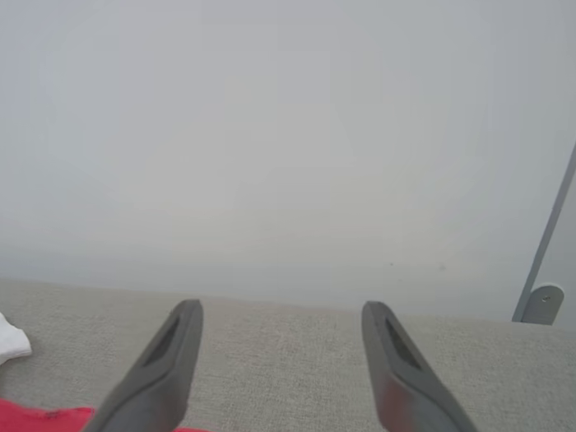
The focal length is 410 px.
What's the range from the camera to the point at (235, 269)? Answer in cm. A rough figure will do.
55 cm
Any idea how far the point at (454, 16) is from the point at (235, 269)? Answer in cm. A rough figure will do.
38 cm
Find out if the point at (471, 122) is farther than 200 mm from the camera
yes
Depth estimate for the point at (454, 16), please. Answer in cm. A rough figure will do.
38 cm
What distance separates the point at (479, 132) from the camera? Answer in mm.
422 mm
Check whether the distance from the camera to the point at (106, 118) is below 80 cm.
yes
